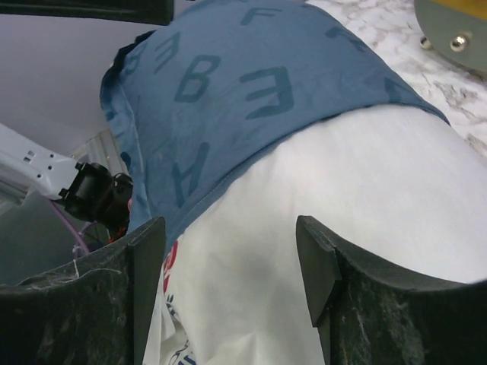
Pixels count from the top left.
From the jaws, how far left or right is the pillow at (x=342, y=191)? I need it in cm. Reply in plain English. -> The left/right displacement of the pillow at (x=342, y=191) relative to the tool tip is 7.0 cm right.
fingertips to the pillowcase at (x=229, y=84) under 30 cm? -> Yes
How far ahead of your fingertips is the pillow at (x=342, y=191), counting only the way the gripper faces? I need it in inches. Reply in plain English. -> Along the gripper's pointing direction, the pillow at (x=342, y=191) lies ahead of the fingertips by 1.4 in.
